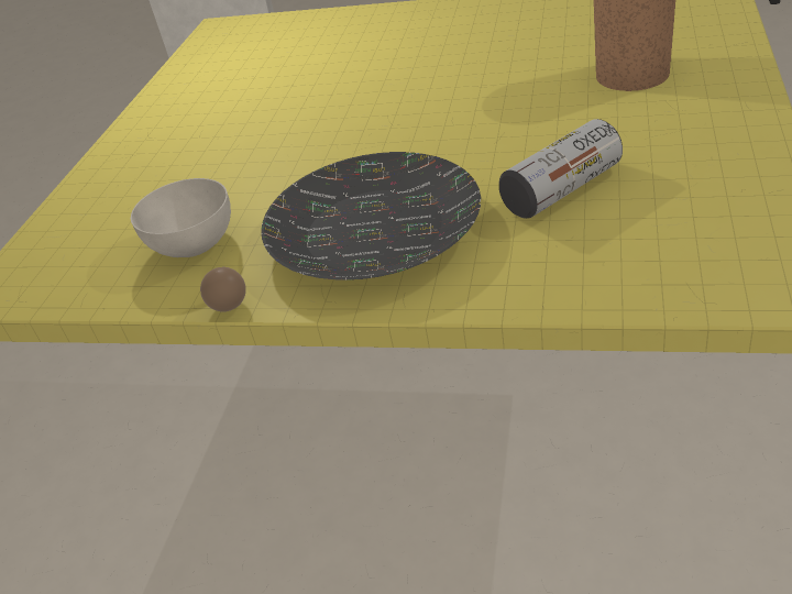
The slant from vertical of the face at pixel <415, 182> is 62°.
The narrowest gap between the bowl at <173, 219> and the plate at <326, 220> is 3.8 cm.
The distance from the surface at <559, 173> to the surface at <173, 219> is 42.1 cm.
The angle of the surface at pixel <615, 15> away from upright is 1°.
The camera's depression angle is 39°.
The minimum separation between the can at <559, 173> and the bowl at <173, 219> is 28.1 cm.
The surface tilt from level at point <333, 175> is 32°.
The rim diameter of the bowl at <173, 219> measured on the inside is 10.0 cm.
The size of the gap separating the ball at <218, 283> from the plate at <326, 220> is 3.5 cm.
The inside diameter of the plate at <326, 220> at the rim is 22.1 cm.
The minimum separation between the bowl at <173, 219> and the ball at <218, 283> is 6.0 cm.
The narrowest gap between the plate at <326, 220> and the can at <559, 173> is 1.9 cm.
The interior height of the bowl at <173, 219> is 4.7 cm.
